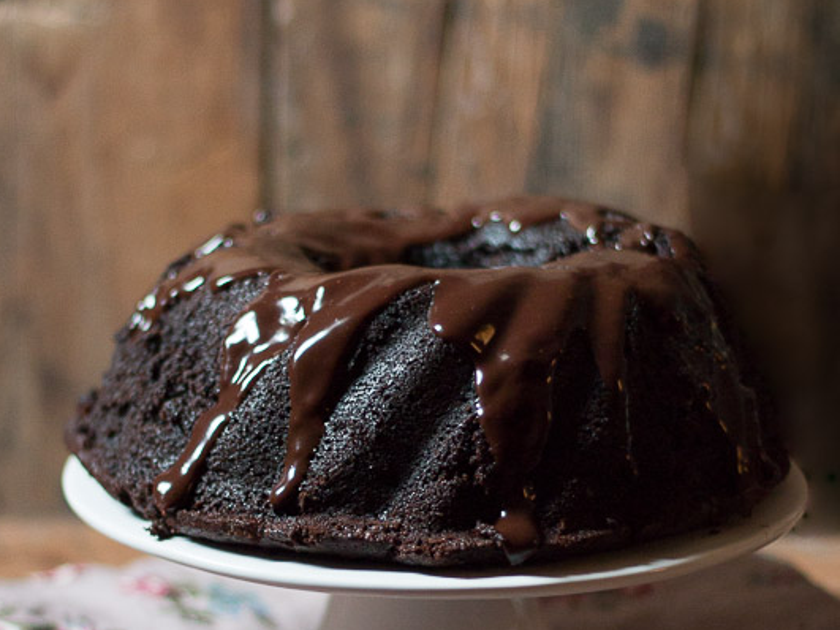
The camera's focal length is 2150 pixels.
is the white cake stand located at x=442, y=629 closer than 40 centimetres to the camera
Write 1 for yes and 0 for no.

0

Pixel x=522, y=239 nearer to the lens than pixel x=476, y=562? Write 1 for yes and 0 for no.

0

What's the distance to the chocolate bundt cake located at x=434, y=388 from the camera position?

74.2 centimetres

how far away is pixel x=649, y=616 from the camera in this shot

92.2 centimetres

